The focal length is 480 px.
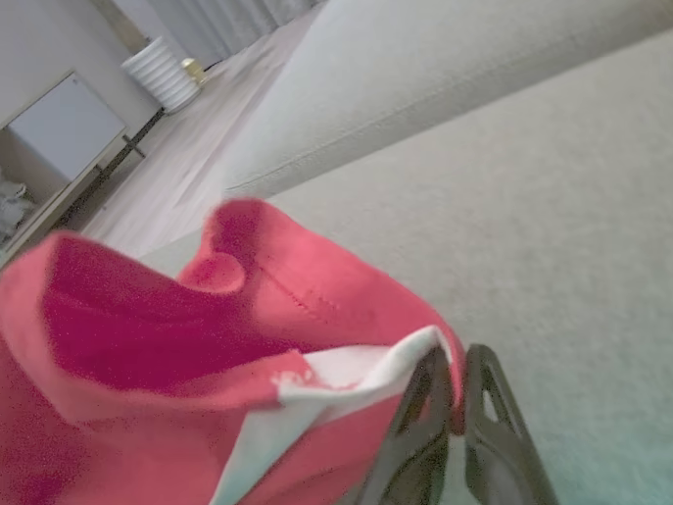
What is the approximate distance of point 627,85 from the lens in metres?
0.22

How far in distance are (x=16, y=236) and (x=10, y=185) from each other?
0.35m

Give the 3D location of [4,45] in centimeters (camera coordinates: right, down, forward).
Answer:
(-167.1, -104.3, 302.2)

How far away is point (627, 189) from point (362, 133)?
378 millimetres

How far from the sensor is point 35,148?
2.54m

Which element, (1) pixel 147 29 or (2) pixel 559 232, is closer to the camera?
(2) pixel 559 232

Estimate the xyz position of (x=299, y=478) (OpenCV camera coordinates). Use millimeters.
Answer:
(-10, 58, 124)

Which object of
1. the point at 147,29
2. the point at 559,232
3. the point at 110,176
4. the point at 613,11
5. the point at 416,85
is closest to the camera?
the point at 559,232

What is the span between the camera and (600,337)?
0.13 m

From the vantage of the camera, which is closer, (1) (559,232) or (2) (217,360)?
(2) (217,360)

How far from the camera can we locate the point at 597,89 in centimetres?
23.5

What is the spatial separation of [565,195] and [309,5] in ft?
12.95

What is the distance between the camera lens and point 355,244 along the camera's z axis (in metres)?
0.25

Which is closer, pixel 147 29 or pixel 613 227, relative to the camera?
pixel 613 227

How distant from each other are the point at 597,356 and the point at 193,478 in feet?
0.38

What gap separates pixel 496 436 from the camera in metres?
0.07

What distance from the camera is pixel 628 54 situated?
0.25 m

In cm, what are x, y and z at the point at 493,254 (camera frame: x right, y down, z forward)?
(6.0, 0.0, 18.1)

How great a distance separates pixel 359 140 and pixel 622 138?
354mm

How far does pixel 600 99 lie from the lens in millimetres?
224

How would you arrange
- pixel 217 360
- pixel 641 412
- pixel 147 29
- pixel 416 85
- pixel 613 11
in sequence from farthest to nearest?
pixel 147 29, pixel 416 85, pixel 613 11, pixel 217 360, pixel 641 412

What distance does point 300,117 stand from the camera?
1.945 ft

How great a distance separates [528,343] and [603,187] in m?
0.07
